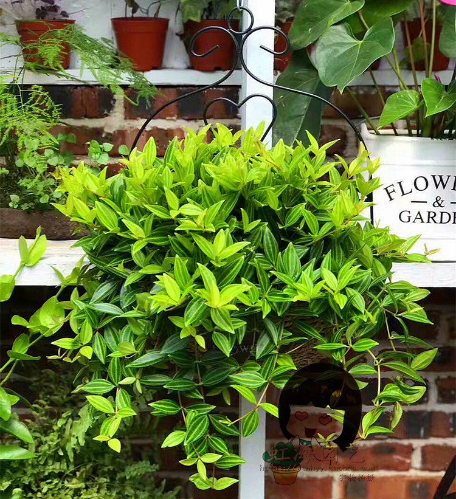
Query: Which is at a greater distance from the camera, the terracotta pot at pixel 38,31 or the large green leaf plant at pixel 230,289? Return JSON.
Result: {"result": "terracotta pot"}
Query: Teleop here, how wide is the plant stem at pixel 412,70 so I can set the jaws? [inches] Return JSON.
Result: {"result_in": 0.3}
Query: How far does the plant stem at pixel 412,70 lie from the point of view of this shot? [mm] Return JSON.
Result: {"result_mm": 1702}
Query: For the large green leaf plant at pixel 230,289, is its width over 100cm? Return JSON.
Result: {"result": false}
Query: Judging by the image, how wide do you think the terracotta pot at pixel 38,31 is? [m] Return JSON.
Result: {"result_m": 0.110}
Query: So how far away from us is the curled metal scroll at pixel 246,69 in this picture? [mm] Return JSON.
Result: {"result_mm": 1520}
